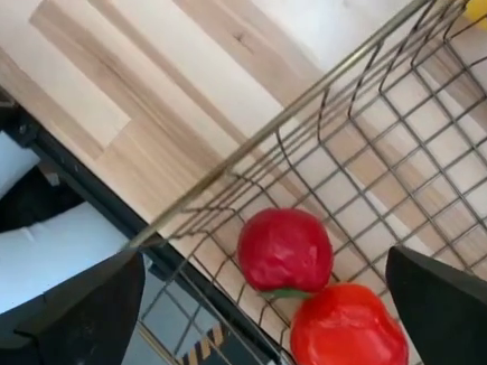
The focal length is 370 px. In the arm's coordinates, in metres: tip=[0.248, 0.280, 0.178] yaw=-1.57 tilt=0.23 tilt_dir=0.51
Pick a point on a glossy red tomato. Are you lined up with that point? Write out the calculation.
Glossy red tomato: at (348, 345)
Where the gripper would land: (273, 190)
Gap right in the image ~ 0.051 m
Gap up in the image ~ -0.091 m
Image right, in the arm's axes = (cos(yaw), sin(yaw)) = (cos(-1.57), sin(-1.57)) = (0.001, -1.000)
Image up, in the arm's axes = (-sin(yaw), cos(yaw)) = (1.000, 0.001)
Move = gap right * image right + gap up * image up = 0.051 * (0.001, -1.000) + (-0.091) * (1.000, 0.001) = (-0.091, -0.051) m
New position = tip + move = (0.248, 0.280) + (-0.091, -0.051) = (0.157, 0.229) m
Distance to move = sqrt((-0.091)**2 + (-0.051)**2) = 0.104 m
Lined up (within 0.02 m)? 0.104 >= 0.02, so no
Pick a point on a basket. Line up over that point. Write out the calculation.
Basket: at (423, 149)
Where the gripper would land: (273, 190)
Gap right in the image ~ 0.111 m
Gap up in the image ~ 0.033 m
Image right, in the arm's axes = (cos(yaw), sin(yaw)) = (cos(-1.57), sin(-1.57)) = (0.001, -1.000)
Image up, in the arm's axes = (-sin(yaw), cos(yaw)) = (1.000, 0.001)
Move = gap right * image right + gap up * image up = 0.111 * (0.001, -1.000) + 0.033 * (1.000, 0.001) = (0.033, -0.111) m
New position = tip + move = (0.248, 0.280) + (0.033, -0.111) = (0.281, 0.169) m
Distance to move = sqrt(0.033**2 + (-0.111)**2) = 0.116 m
Lined up to begin with (within 0.02 m)? 0.116 >= 0.02, so no
